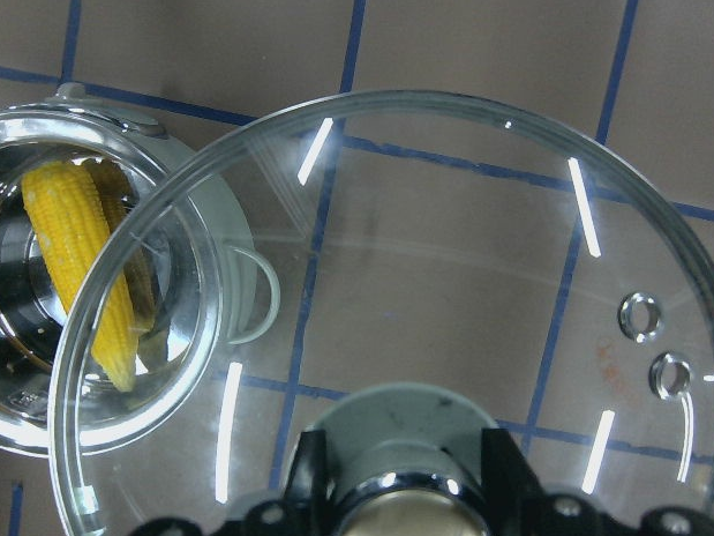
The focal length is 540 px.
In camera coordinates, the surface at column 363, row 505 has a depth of 0.130 metres.
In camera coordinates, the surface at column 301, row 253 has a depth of 0.460 metres.
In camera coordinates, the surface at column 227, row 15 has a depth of 0.464 metres.
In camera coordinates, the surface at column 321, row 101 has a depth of 0.175 metres.
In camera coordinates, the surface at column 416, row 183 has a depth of 0.464 metres.
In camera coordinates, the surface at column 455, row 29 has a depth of 0.469 metres.
